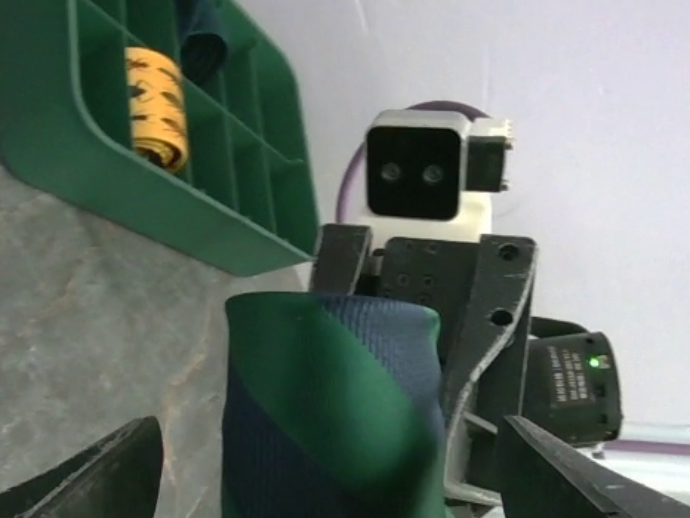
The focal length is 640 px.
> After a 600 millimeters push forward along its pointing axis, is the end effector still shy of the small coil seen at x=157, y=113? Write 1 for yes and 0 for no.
0
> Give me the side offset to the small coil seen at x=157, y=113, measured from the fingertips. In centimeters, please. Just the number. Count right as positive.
-11.9
